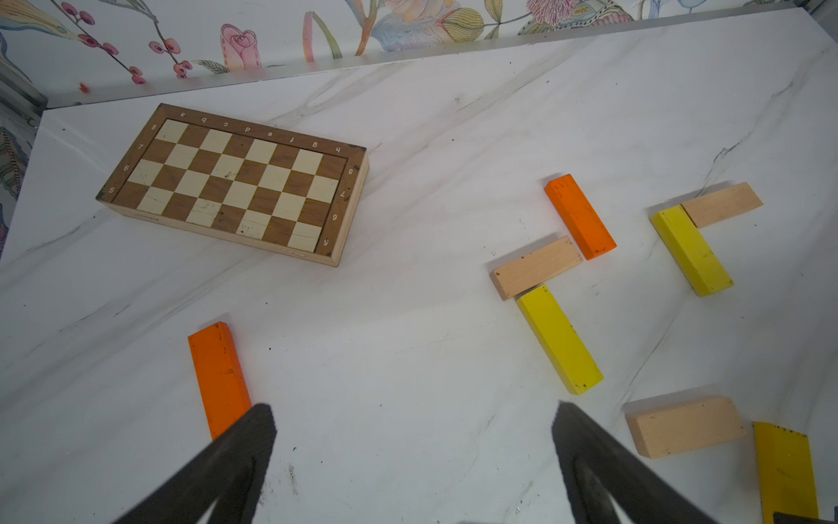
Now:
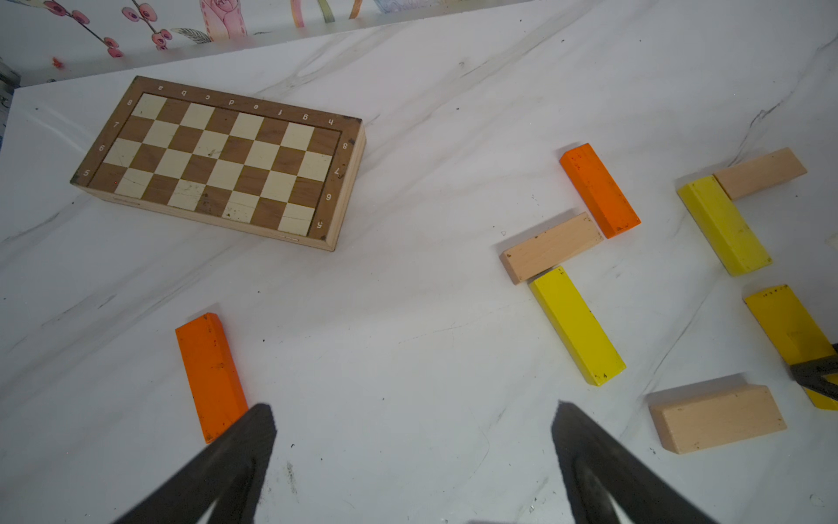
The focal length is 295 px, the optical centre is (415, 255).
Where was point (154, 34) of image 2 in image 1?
[176, 64]
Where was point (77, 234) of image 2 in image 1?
[97, 246]
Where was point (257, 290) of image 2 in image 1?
[265, 302]
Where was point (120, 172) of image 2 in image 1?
[143, 190]
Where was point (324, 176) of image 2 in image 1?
[330, 198]
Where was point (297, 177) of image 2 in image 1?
[306, 199]
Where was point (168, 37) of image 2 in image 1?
[188, 67]
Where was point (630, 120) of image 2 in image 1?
[607, 154]
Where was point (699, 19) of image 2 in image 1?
[668, 66]
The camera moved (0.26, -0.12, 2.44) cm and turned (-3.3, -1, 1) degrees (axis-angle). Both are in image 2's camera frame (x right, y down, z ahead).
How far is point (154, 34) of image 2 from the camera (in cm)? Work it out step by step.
Same point in image 1: (176, 64)
Lens distortion: small, but non-square pixels can throw off triangulation
Estimated depth: about 36.0 cm
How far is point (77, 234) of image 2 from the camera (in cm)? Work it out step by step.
Same point in image 1: (97, 246)
Lens distortion: small
With the camera's turn undone = (97, 246) rotated by (3.3, 1, -1) degrees = (107, 235)
Parallax in x = 107 - 77 = 30 px
Pixels from centre = 107 - 415 = -308 px
Depth = (focal length * move right - pixels from centre * move ahead) / parallax = (295 * 0.26 - (-308) * 2.44) / 30 = (76.7 - (-751.52)) / 30 = 828.22 / 30 = 27.6 cm
